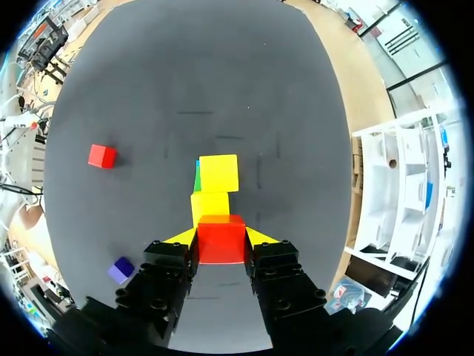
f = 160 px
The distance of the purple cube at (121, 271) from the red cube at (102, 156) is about 169 millimetres.
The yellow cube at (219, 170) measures 29 millimetres across.
